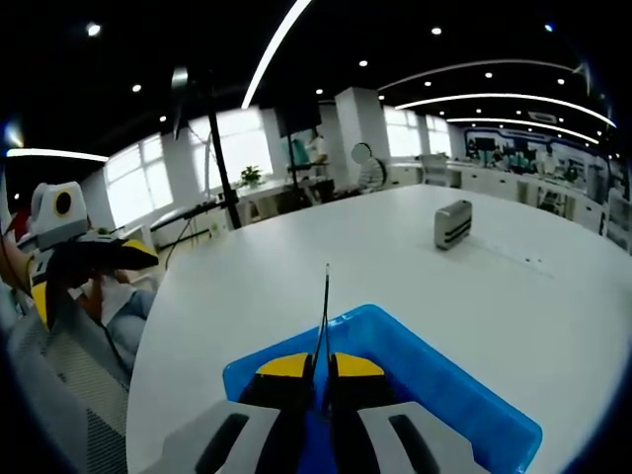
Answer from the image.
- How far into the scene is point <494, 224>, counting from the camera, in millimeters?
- 373 mm
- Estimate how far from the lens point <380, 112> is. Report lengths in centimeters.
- 343.7 cm
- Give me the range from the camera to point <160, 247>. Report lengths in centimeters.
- 347.5 cm
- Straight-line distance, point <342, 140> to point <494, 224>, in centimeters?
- 472.7 cm
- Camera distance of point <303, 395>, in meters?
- 0.061 m
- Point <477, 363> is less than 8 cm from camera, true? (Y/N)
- N
